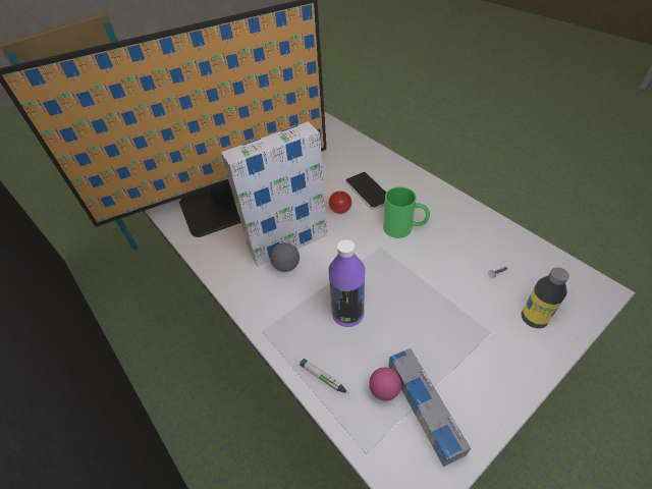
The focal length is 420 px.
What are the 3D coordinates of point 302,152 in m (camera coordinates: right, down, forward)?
(-0.047, -0.182, 0.828)

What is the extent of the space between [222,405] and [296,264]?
31.56 inches

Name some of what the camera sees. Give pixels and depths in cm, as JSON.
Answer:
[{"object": "mug", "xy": [401, 216], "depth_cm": 96.4}, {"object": "marker", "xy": [322, 376], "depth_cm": 77.5}, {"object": "bottle", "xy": [545, 299], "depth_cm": 77.0}, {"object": "ball", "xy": [284, 257], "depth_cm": 92.0}]

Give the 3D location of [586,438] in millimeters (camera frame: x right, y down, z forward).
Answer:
(830, 619, 1340)

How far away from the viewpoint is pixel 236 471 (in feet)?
4.366

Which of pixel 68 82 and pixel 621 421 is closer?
pixel 68 82

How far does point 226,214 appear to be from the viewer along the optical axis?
1.094 meters

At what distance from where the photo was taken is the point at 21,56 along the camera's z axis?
5.370 ft

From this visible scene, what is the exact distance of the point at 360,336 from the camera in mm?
843

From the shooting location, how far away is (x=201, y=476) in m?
1.327

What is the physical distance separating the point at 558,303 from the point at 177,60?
0.865m

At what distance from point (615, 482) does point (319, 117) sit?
1.372 metres

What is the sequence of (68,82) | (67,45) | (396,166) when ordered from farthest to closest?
(67,45)
(396,166)
(68,82)

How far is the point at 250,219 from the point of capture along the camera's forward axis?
0.874 metres

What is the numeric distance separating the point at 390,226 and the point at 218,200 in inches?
18.15

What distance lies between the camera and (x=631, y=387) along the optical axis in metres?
1.440

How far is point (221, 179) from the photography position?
3.497 feet

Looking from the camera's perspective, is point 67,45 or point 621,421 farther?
point 67,45
